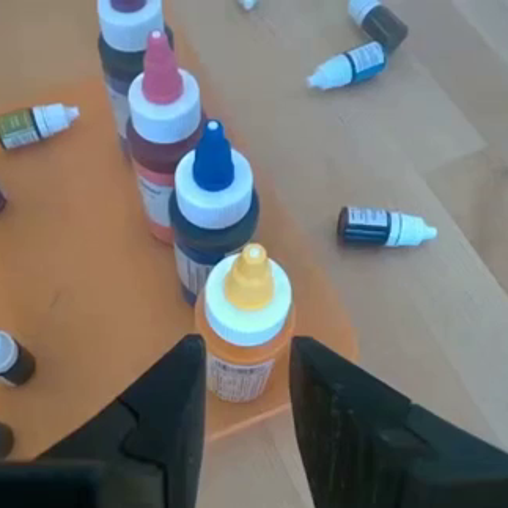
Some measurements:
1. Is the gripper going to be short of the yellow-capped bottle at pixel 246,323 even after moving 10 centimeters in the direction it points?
No
